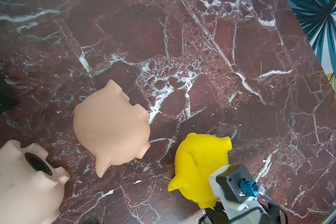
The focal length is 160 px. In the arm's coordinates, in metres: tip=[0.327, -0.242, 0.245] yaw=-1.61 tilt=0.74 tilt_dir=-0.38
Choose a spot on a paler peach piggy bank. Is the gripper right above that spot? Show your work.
Paler peach piggy bank: pixel (4, 186)
Going straight down, the gripper lands at: (144, 185)
Gap right in the picture ≈ -0.165 m
Gap up in the picture ≈ 0.012 m
Picture right, in the arm's axes = (cos(yaw), sin(yaw)) = (cos(-1.61), sin(-1.61)) = (-0.039, -0.999)
Picture up, in the arm's axes = (-sin(yaw), cos(yaw)) = (0.999, -0.039)
Move = gap right * picture right + gap up * picture up = -0.165 * (-0.039, -0.999) + 0.012 * (0.999, -0.039) = (0.018, 0.164) m
Target = tip + move = (0.327, -0.242) + (0.018, 0.164) = (0.345, -0.078) m
Length of the move = sqrt(0.018^2 + 0.164^2) = 0.165 m
Lined up (within 0.02 m)? 0.165 >= 0.02, so no
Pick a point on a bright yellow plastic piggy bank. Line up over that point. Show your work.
Bright yellow plastic piggy bank: pixel (197, 166)
Going straight down, the gripper lands at: (144, 185)
Gap right in the picture ≈ 0.075 m
Gap up in the picture ≈ 0.032 m
Picture right, in the arm's axes = (cos(yaw), sin(yaw)) = (cos(-1.61), sin(-1.61)) = (-0.039, -0.999)
Picture up, in the arm's axes = (-sin(yaw), cos(yaw)) = (0.999, -0.039)
Move = gap right * picture right + gap up * picture up = 0.075 * (-0.039, -0.999) + 0.032 * (0.999, -0.039) = (0.029, -0.076) m
Target = tip + move = (0.327, -0.242) + (0.029, -0.076) = (0.356, -0.318) m
Length of the move = sqrt(0.029^2 + (-0.076)^2) = 0.081 m
Lined up before the move (within 0.02 m)? 0.081 >= 0.02, so no
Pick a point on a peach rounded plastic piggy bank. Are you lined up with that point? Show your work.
Peach rounded plastic piggy bank: pixel (110, 131)
Going straight down, the gripper lands at: (144, 185)
Gap right in the picture ≈ -0.056 m
Gap up in the picture ≈ 0.076 m
Picture right, in the arm's axes = (cos(yaw), sin(yaw)) = (cos(-1.61), sin(-1.61)) = (-0.039, -0.999)
Picture up, in the arm's axes = (-sin(yaw), cos(yaw)) = (0.999, -0.039)
Move = gap right * picture right + gap up * picture up = -0.056 * (-0.039, -0.999) + 0.076 * (0.999, -0.039) = (0.078, 0.053) m
Target = tip + move = (0.327, -0.242) + (0.078, 0.053) = (0.405, -0.189) m
Length of the move = sqrt(0.078^2 + 0.053^2) = 0.094 m
Lined up (within 0.02 m)? 0.094 >= 0.02, so no
